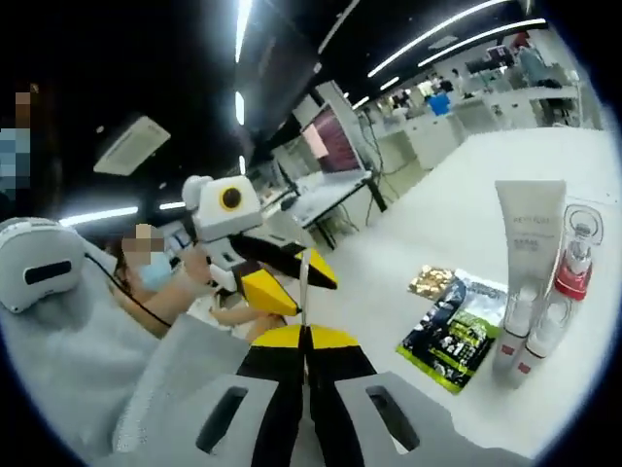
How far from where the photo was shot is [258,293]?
0.15 metres

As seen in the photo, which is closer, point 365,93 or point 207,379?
point 207,379

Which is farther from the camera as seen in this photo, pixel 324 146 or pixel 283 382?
pixel 324 146

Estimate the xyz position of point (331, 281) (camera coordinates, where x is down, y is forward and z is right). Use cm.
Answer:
(3.8, 16.3, 1.9)

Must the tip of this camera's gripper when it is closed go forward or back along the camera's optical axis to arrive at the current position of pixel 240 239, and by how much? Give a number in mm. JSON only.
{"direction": "forward", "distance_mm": 97}

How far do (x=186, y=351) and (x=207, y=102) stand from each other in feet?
9.93

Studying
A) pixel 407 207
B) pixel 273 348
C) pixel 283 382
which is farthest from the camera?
pixel 407 207

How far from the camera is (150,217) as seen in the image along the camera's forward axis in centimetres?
390.1

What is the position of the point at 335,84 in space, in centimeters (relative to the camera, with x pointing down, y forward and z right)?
(-323.3, 354.8, 60.3)

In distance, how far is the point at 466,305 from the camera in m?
0.21

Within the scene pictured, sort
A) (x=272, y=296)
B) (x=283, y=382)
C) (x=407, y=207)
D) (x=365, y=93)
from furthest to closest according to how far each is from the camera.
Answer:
1. (x=365, y=93)
2. (x=407, y=207)
3. (x=272, y=296)
4. (x=283, y=382)

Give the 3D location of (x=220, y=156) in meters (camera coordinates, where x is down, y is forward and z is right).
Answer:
(-1.624, 3.782, -1.812)

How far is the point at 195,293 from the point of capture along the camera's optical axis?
0.27 m

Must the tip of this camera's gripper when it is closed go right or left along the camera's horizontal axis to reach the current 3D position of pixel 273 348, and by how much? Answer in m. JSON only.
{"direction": "left", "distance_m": 0.026}

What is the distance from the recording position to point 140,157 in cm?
201.4

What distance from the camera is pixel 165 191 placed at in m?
3.74

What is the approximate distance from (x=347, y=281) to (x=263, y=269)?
30.4 cm

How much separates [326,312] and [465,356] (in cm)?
27.3

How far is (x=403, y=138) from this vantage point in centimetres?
296.9

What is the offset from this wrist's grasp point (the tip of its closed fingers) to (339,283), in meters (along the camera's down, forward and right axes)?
(0.052, 0.314, 0.059)

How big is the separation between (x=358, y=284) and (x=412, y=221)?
0.23 m

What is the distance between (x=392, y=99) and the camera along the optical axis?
3.74 metres

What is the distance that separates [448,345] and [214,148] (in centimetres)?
421.8

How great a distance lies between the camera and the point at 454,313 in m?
0.21

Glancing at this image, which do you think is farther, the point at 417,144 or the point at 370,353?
the point at 417,144

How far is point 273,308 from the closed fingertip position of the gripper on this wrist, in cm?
4.0

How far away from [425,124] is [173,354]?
9.696 ft
